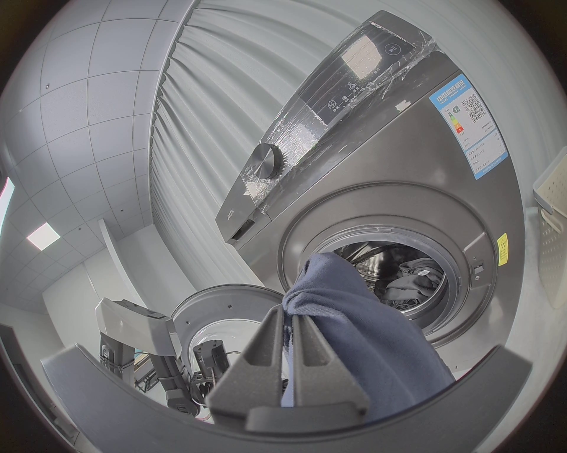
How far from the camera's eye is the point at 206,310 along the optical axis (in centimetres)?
32.8

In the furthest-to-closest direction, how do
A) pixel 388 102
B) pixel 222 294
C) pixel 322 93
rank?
1. pixel 222 294
2. pixel 322 93
3. pixel 388 102

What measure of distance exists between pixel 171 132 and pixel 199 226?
3.703 ft

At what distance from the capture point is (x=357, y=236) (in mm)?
228

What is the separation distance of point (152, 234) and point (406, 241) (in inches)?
186.90

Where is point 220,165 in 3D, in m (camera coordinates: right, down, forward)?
(-0.477, -0.456, 1.048)

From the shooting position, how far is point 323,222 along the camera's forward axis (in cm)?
25.9

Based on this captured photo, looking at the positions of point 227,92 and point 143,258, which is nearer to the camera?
point 227,92

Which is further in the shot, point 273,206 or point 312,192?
point 273,206

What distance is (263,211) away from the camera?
0.997 ft

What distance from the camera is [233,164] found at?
0.980 meters

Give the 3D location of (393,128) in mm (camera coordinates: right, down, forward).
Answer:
(126, -113, 135)

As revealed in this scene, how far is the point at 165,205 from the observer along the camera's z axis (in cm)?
217.0

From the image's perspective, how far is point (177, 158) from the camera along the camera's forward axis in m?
1.371

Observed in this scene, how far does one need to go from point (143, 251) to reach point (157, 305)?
1.360 meters

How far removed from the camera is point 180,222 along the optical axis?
1994 millimetres

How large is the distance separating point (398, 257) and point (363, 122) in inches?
22.23

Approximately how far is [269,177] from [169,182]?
2.161 meters

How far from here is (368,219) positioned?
0.704 ft

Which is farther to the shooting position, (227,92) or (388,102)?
(227,92)

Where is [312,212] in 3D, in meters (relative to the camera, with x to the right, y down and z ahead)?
(0.049, -0.024, 0.259)

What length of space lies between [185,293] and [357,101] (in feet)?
13.666

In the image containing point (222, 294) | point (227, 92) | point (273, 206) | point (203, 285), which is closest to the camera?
point (273, 206)
